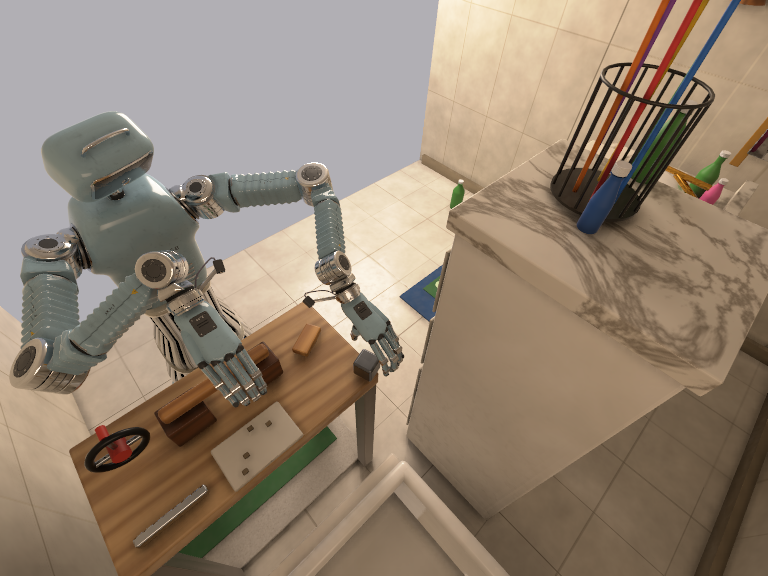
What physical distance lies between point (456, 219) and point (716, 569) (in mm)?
1794

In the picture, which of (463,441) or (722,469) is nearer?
(463,441)

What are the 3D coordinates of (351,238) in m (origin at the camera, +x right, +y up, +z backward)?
(-0.231, 0.352, -2.659)

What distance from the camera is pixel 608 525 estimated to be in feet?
5.19

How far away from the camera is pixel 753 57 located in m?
1.58

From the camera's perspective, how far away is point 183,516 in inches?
32.49

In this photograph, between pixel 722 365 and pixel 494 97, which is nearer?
pixel 722 365

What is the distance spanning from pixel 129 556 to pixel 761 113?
2.71 m

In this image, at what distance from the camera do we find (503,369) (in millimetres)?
924

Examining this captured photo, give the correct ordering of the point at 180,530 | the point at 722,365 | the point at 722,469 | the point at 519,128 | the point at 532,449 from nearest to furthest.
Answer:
the point at 722,365, the point at 180,530, the point at 532,449, the point at 722,469, the point at 519,128

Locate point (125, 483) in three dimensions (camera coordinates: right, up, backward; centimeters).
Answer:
(-59.6, -45.1, -86.2)

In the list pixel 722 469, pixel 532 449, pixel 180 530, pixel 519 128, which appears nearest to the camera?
pixel 180 530

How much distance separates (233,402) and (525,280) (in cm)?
59.0

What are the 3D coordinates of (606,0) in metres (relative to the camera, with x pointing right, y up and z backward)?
(1.093, 1.412, -1.836)

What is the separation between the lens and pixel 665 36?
1747mm

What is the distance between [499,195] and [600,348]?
0.36 m

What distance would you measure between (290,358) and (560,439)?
2.420 feet

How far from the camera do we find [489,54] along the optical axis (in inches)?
94.47

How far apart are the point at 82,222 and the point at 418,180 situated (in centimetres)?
259.4

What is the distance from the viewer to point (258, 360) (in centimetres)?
96.9

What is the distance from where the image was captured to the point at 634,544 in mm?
1543

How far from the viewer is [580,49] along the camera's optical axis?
2021 millimetres

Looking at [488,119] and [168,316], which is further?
[488,119]
